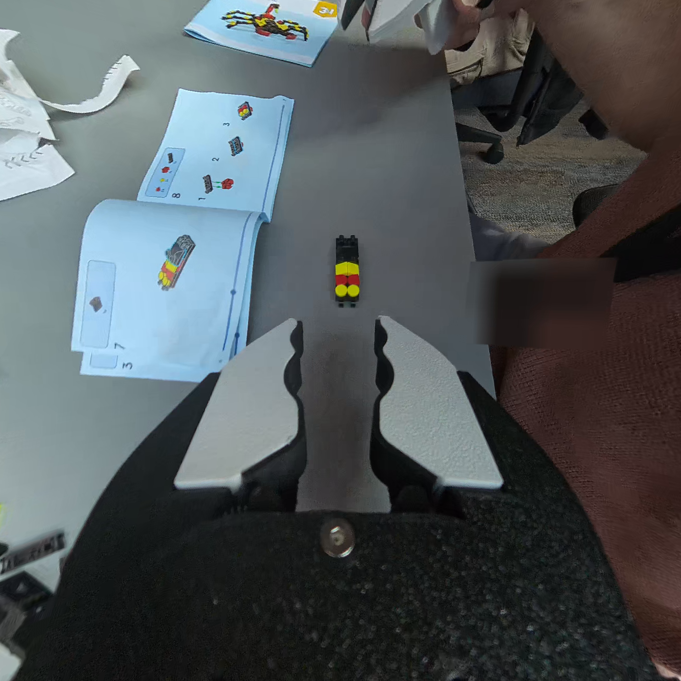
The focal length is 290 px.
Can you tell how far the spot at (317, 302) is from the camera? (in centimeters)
19.8
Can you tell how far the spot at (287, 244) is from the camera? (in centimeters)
21.2
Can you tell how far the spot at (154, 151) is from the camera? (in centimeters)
23.8
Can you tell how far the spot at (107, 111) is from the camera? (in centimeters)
25.1
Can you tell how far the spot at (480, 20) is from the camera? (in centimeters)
21.6
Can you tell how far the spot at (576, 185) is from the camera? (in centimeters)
116.5
